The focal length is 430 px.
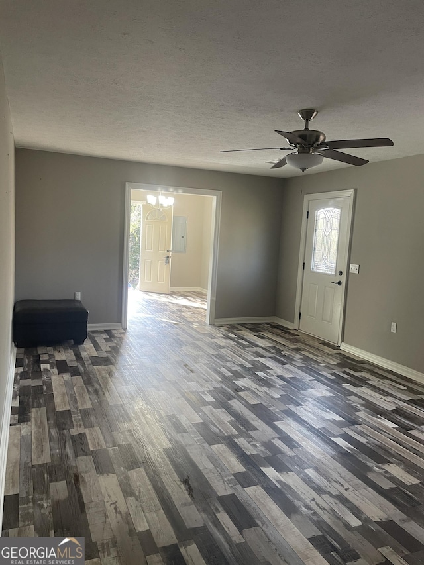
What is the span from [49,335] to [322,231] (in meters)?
4.09

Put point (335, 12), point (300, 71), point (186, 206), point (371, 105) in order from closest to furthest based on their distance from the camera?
point (335, 12), point (300, 71), point (371, 105), point (186, 206)

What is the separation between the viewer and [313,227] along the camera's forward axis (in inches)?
259

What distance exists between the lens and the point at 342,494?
8.39 ft

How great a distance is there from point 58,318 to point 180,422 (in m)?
2.58

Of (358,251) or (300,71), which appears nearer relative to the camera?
(300,71)

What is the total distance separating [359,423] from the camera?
3564mm

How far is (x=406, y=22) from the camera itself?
1880 mm

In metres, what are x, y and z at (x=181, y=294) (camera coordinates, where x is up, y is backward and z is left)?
(-0.28, -10.08, 0.71)

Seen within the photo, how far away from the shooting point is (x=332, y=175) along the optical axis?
6.11 meters

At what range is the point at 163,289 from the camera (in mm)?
10039

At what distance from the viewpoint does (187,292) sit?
1043 cm

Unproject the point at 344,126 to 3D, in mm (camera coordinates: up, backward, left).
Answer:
(1346, -3680, -1149)

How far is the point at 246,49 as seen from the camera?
2.26 metres

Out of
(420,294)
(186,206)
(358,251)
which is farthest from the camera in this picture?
(186,206)

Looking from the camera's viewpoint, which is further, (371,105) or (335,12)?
(371,105)

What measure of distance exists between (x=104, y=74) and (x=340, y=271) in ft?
14.0

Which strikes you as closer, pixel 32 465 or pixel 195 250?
pixel 32 465

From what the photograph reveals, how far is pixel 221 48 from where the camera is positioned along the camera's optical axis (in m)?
2.27

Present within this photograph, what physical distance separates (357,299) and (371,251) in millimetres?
670

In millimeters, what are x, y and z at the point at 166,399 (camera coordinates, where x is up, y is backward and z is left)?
(-1054, -3824, 408)

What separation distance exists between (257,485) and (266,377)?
204cm

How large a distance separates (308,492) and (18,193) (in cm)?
503
